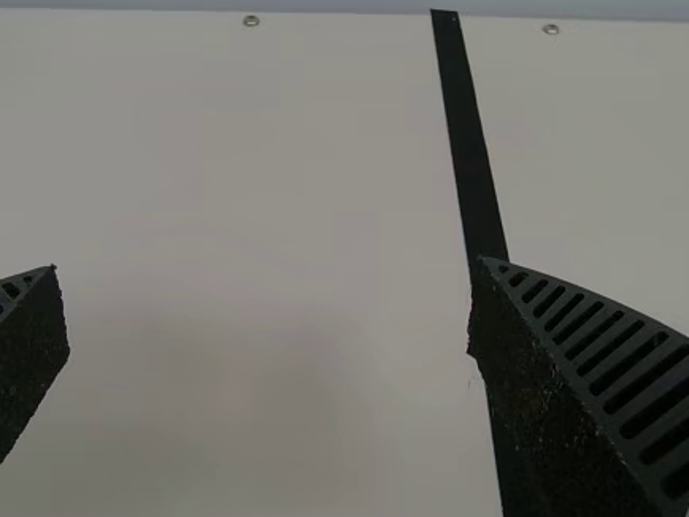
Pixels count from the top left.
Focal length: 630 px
how far apart the point at [53, 397] and the point at [273, 273]
I need it in cm. Return JSON.
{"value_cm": 12.9}
Estimate the distance between the camera and the point at [326, 67]. I need it in cm. Return JSON.
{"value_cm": 47.6}
Distance, the point at [413, 392] to the point at [480, 505] (cm)? Return JSON.
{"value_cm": 5.9}
Would you say the point at [273, 273] is behind the point at [492, 111], depth-wise, from the camera's view? Return JSON.
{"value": false}
The point at [616, 80] is how far from the point at [492, 111] (cm)? Return JSON.
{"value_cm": 10.8}
What's the front-to-back distance from the point at [413, 392] to the point at [616, 80], relative to the camera (cm)? Return JSON.
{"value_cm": 17.7}
Estimate the distance between the camera and the point at [480, 505]. I need it in cm. Return JSON.
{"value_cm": 26.7}
Please report the distance between the lens and the point at [53, 397]. I need it in cm. Return JSON.
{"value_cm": 28.8}
